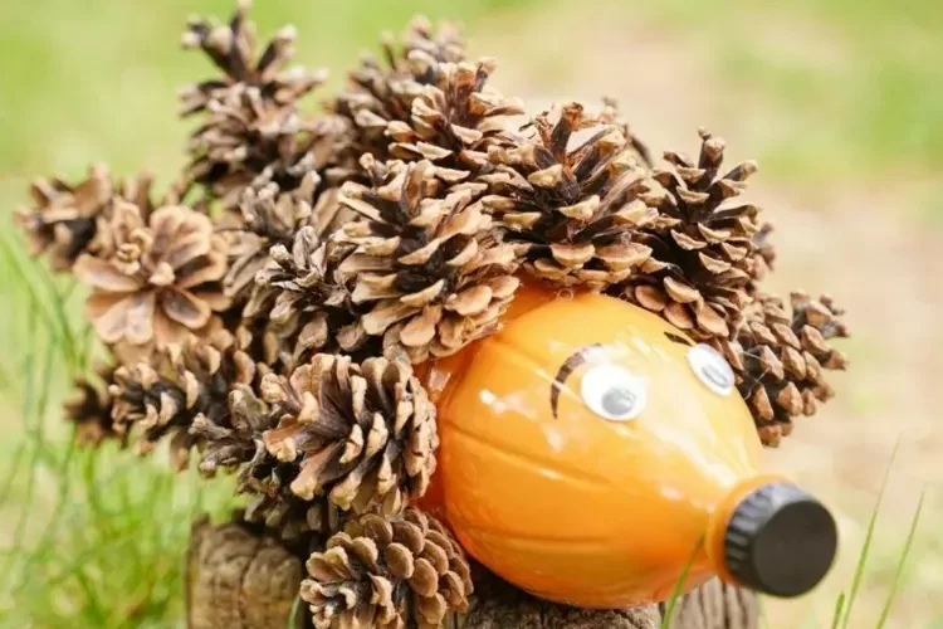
grip width for the black bottle cap (cm): 3.0
object length the brown pine cone near (698, 245) (cm): 6.0
the brown pine cone near (698, 245) width estimate (cm): 3.4
the googly eye near (614, 393) measured width (cm): 1.9
the orange plastic bottle breadth (cm): 8.3
